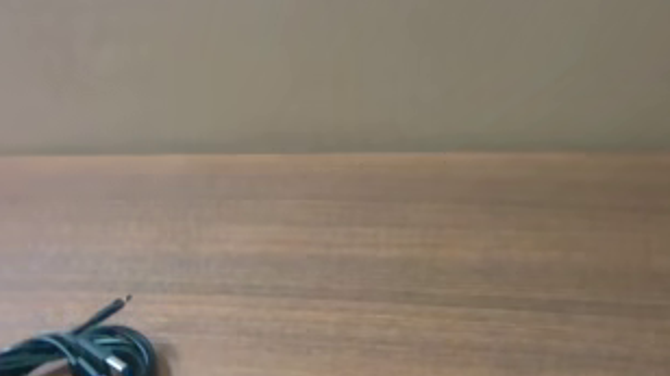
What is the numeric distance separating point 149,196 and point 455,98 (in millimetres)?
284

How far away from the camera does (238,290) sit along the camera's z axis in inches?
19.18

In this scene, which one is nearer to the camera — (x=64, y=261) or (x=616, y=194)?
(x=616, y=194)

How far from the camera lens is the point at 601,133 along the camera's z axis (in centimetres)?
59.9

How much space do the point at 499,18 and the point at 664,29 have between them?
0.448ft

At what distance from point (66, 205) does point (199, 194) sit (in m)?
0.12

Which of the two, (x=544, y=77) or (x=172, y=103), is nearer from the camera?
(x=544, y=77)

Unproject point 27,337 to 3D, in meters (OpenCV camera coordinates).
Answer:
(-0.190, 0.094, 0.475)

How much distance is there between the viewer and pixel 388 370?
388mm

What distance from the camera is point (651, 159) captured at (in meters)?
0.56

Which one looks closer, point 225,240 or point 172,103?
point 225,240

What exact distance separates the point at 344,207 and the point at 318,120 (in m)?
0.14

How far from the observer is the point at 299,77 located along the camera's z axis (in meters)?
0.67

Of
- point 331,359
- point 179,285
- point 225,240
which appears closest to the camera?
point 331,359

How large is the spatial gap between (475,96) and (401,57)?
0.07m

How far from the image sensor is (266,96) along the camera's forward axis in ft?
2.25

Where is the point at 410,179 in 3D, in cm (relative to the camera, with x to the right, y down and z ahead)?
(6.5, -0.8, 59.8)

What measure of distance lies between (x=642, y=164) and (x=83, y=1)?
1.741ft

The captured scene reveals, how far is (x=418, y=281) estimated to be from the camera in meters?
0.46

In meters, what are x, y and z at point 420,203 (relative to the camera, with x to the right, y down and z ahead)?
(0.069, 0.012, 0.555)

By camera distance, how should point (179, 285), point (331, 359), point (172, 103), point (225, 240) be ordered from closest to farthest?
point (331, 359) < point (179, 285) < point (225, 240) < point (172, 103)

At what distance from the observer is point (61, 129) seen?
777 millimetres

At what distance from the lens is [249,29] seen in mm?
659
